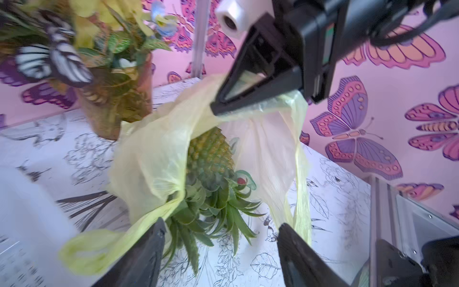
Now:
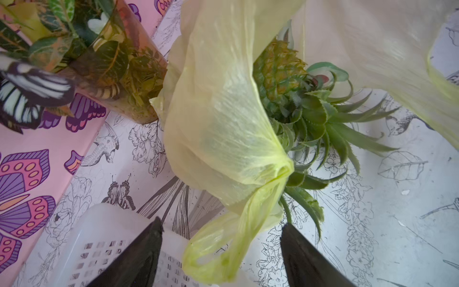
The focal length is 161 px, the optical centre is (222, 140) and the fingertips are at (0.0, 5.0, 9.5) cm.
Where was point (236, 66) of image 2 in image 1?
[185, 126]
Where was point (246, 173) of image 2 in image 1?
[157, 182]
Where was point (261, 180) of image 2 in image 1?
[163, 195]
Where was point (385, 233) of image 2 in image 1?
out of view
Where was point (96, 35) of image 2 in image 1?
[120, 67]
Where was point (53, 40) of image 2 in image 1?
[95, 54]
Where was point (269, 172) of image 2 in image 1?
[169, 190]
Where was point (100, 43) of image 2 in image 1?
[118, 71]
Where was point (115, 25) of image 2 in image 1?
[137, 70]
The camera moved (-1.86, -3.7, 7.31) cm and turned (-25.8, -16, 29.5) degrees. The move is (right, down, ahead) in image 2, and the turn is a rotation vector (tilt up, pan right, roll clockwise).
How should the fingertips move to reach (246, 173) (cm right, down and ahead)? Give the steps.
In image 1: (157, 182)
Lens distortion: small
Corrected for the turn = (157, 182) rotated by (25.8, 16, -29.5) degrees = (214, 124)
Shift in y = 124 - 173 = -49 px
Pixels from centre = 124 - 140 = -16 px
Depth = (focal length × move down - pixels from centre × move ahead) / shift = (161 × (-3.7) - (-16) × 7.31) / (-49) = (-595.7 - (-116.96)) / (-49) = -478.74 / (-49) = 9.8 cm
Right of the camera = (x - centre x) × depth / focal length = (246 - 222) × 9.8 / 161 = 1.5 cm
Down from the camera = (y - centre y) × depth / focal length = (173 - 140) × 9.8 / 161 = 2.0 cm
From the fingertips = (right, down, depth) - fingertips = (1.5, 2.0, 9.8) - (0.0, 5.0, 9.5) = (1.5, -3.0, 0.3) cm
Between the fingers? no
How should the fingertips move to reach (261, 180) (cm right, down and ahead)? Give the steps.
In image 1: (163, 195)
Lens distortion: small
Corrected for the turn = (163, 195) rotated by (25.8, 16, -29.5) degrees = (225, 131)
Shift in y = 131 - 180 = -49 px
Pixels from centre = 131 - 140 = -9 px
Depth = (focal length × move down - pixels from centre × move ahead) / shift = (161 × (-3.7) - (-9) × 7.31) / (-49) = (-595.7 - (-65.79)) / (-49) = -529.91 / (-49) = 10.8 cm
Right of the camera ≈ 2.7 cm
Down from the camera ≈ 2.5 cm
From the fingertips = (right, down, depth) - fingertips = (2.7, 2.5, 10.8) - (0.0, 5.0, 9.5) = (2.7, -2.5, 1.3) cm
Between the fingers? no
